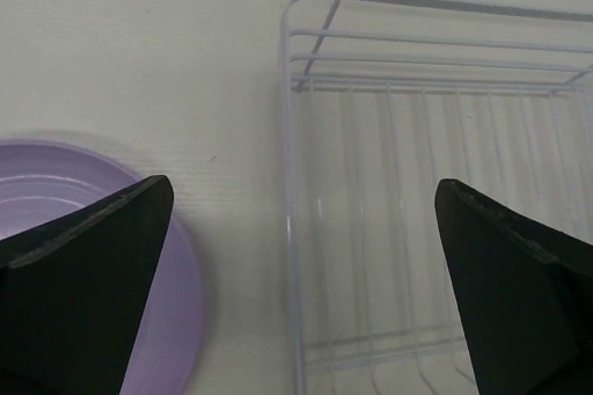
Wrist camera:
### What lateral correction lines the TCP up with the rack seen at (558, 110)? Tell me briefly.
For the rack seen at (558, 110): 8.6 inches right.

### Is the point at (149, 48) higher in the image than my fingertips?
Yes.

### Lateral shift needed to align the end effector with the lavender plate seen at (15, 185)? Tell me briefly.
It comes to 6.9 inches left.

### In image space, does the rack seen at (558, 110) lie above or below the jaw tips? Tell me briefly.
The rack seen at (558, 110) appears above the jaw tips in the shot.

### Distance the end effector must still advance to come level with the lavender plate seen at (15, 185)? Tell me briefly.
I'd say 2.5 inches.

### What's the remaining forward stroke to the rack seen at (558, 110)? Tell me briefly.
Estimated 7.5 inches.

